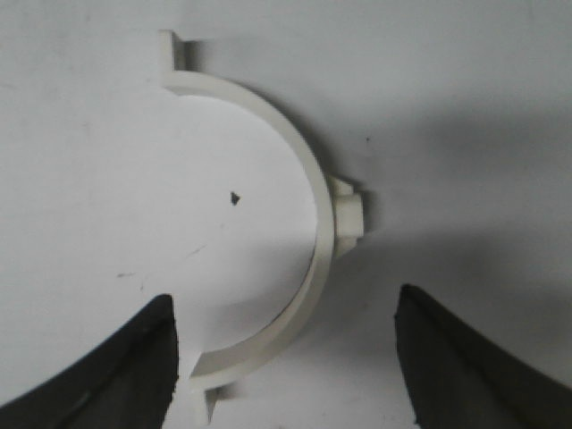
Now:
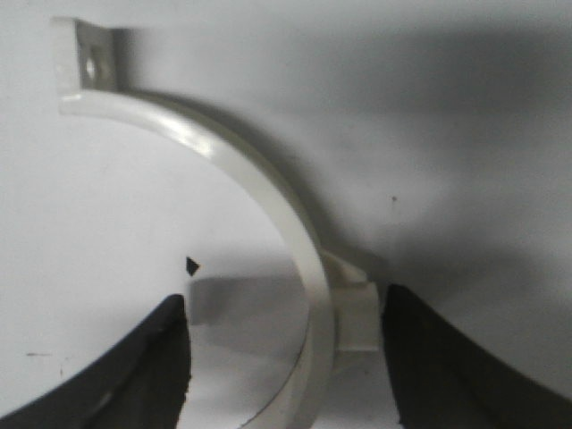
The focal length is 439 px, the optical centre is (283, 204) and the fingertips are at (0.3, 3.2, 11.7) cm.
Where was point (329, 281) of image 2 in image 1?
[330, 192]
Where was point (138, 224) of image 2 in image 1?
[199, 170]
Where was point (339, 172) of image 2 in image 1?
[330, 124]
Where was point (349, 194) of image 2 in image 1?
[338, 138]
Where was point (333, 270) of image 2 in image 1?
[332, 187]
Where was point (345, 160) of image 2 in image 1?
[333, 115]
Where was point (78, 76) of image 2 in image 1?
[172, 63]
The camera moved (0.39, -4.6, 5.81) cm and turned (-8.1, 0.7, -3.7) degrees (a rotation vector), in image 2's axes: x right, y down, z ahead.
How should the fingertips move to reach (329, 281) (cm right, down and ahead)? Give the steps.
Same point in image 1: (330, 192)
Lens distortion: small
Corrected for the turn = (330, 192) rotated by (8.1, -0.7, 3.7) degrees = (328, 132)
Shift in y = 132 - 281 = -149 px
Pixels from centre = 132 - 204 = -72 px
Depth = (focal length * move down - pixels from centre * move ahead) / shift = (439 * (-4.6) - (-72) * 5.81) / (-149) = (-2019.4 - (-418.32)) / (-149) = -1601.08 / (-149) = 10.7 cm
Right of the camera = (x - centre x) * depth / focal length = (329 - 283) * 10.7 / 439 = 1.1 cm
Down from the camera = (y - centre y) * depth / focal length = (281 - 204) * 10.7 / 439 = 1.9 cm
Offset = (right, down, depth) - fingertips = (1.1, 1.9, 10.7) - (0.3, 3.2, 11.7) = (0.8, -1.3, -1.0) cm
If I closed now, would that point be between the fingertips? maybe
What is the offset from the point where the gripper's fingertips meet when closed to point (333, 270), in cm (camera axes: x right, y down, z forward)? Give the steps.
Same point in image 1: (332, 187)
Lens distortion: small
Corrected for the turn = (332, 187) rotated by (8.1, -0.7, 3.7) degrees = (330, 127)
Shift in y = 127 - 270 = -143 px
Pixels from centre = 127 - 204 = -77 px
Depth = (focal length * move down - pixels from centre * move ahead) / shift = (439 * (-4.6) - (-77) * 5.81) / (-143) = (-2019.4 - (-447.37)) / (-143) = -1572.03 / (-143) = 11.0 cm
Right of the camera = (x - centre x) * depth / focal length = (333 - 283) * 11.0 / 439 = 1.3 cm
Down from the camera = (y - centre y) * depth / focal length = (270 - 204) * 11.0 / 439 = 1.7 cm
Offset = (right, down, depth) - fingertips = (1.3, 1.7, 11.0) - (0.3, 3.2, 11.7) = (1.0, -1.5, -0.7) cm
If I closed now, would that point be between the fingertips? maybe
